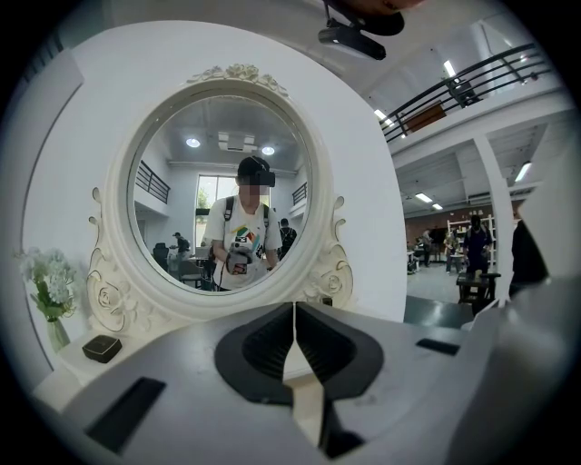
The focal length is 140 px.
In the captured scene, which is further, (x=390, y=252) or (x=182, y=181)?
(x=390, y=252)

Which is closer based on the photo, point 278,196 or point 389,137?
point 278,196

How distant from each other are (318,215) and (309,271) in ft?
0.429

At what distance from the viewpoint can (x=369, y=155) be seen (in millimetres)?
525

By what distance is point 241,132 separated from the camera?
0.312m

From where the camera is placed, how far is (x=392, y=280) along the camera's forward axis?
1.755 ft

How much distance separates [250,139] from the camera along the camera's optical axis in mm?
322

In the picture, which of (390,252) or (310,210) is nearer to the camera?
(310,210)

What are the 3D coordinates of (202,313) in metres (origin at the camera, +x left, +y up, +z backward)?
(0.166, -0.150, -0.208)

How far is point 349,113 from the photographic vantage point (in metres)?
0.511

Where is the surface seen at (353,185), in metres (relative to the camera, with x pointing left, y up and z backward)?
(-0.208, 0.161, -0.424)

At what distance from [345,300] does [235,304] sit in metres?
0.282

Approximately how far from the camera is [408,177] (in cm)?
245.4

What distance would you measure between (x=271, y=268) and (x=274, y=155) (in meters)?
0.293

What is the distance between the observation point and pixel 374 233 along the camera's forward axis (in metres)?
0.465

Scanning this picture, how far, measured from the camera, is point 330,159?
37.9 cm

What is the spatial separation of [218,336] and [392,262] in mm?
706

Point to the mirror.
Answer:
(221,195)
